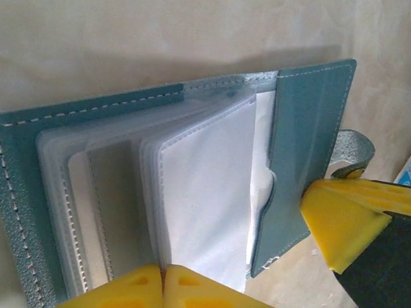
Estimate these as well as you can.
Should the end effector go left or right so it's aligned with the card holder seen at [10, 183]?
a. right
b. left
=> b.
